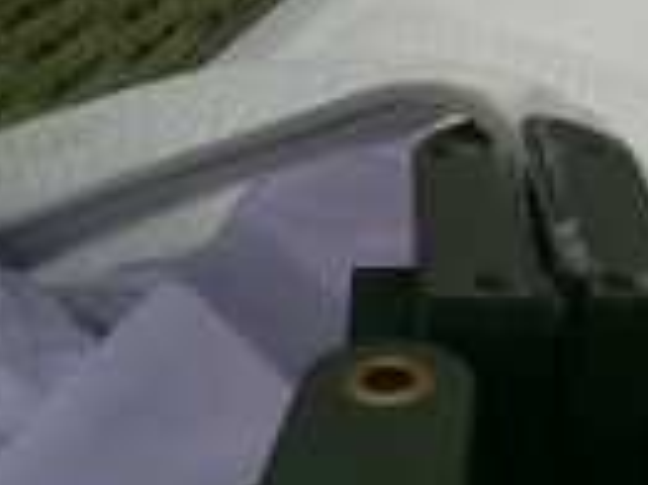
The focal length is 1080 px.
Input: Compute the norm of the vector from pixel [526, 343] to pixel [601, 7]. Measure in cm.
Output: 25 centimeters
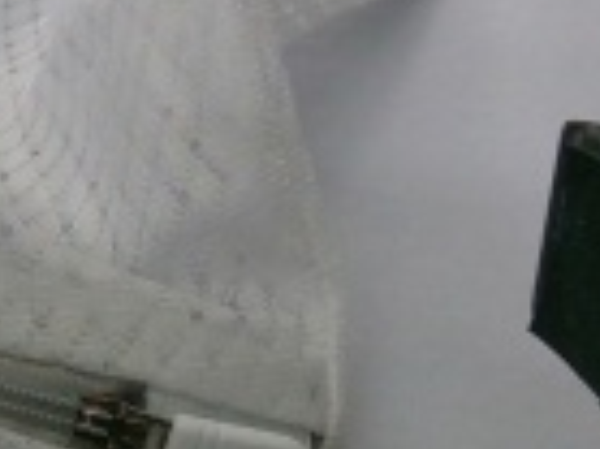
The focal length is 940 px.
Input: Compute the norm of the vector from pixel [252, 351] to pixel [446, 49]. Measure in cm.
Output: 8 centimeters
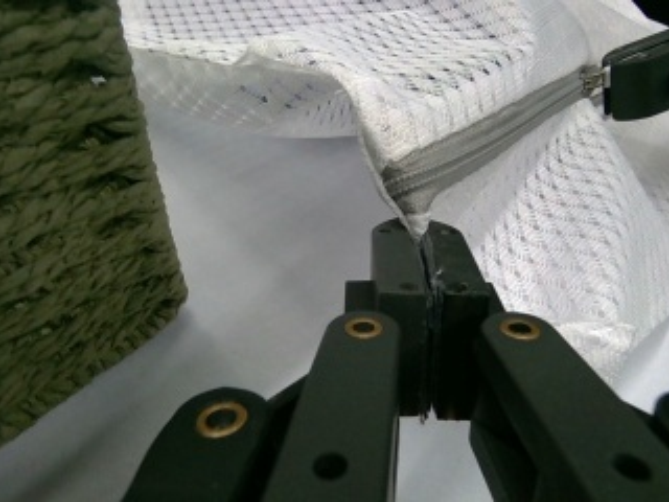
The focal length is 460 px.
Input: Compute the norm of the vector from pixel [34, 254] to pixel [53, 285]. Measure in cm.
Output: 1 centimeter
